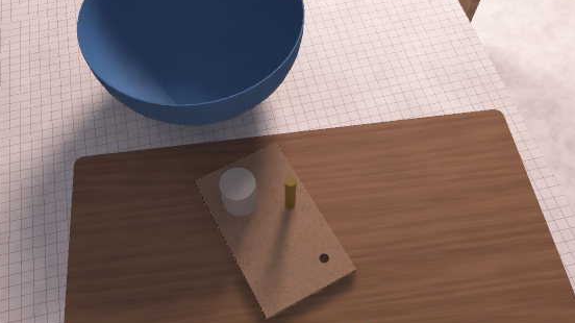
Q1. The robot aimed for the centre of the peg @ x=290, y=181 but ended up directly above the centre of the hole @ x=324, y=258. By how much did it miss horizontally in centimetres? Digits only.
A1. 7.4

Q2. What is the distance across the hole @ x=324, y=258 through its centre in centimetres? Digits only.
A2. 1.1

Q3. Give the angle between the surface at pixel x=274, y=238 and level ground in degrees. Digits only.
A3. 0

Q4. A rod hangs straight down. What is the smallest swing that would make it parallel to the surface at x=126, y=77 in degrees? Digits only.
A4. 45

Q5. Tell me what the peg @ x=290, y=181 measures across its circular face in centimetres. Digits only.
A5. 1.2

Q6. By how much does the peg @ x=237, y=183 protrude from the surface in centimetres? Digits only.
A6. 4.3

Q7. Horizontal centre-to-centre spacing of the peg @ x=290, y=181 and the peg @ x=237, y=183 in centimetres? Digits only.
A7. 5.7

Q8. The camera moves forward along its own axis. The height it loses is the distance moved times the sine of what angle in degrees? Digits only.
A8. 60

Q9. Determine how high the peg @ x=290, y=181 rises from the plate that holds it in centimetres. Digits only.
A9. 5.8

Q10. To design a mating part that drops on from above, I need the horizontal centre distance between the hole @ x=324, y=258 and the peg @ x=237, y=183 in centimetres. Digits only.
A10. 11.6

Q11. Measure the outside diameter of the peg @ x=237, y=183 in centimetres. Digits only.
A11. 3.9

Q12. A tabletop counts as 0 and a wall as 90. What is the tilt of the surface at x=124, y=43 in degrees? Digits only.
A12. 49

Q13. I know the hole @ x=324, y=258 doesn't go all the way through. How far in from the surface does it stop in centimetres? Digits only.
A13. 0.8

